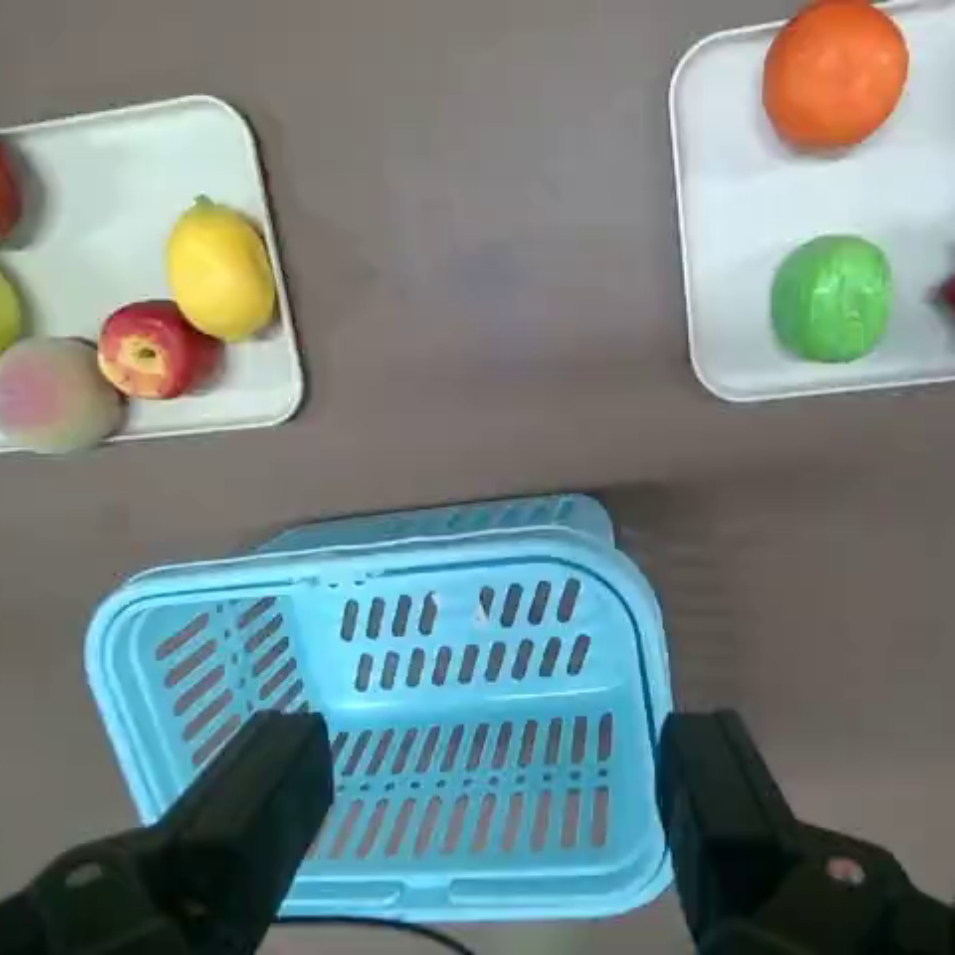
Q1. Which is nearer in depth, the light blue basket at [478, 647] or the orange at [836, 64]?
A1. The orange.

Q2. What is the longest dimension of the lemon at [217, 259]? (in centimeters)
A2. 8.9 centimeters.

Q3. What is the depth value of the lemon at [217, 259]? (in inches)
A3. 18.6 inches.

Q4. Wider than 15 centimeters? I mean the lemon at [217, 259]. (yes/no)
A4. No.

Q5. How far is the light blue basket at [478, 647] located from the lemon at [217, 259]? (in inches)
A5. 12.9 inches.

